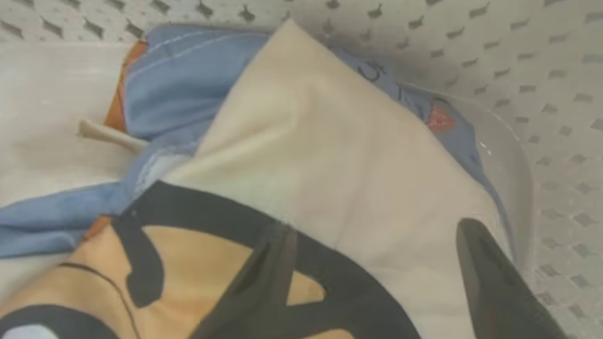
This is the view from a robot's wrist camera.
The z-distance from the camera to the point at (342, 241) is 11.7 cm.
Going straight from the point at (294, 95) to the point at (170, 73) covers 4.4 cm.
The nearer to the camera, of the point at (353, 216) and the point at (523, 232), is the point at (353, 216).
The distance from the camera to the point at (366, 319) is 12.2 cm.
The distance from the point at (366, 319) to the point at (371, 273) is 1.5 cm.
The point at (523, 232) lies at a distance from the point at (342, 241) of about 9.0 cm.
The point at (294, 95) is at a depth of 11.2 cm.
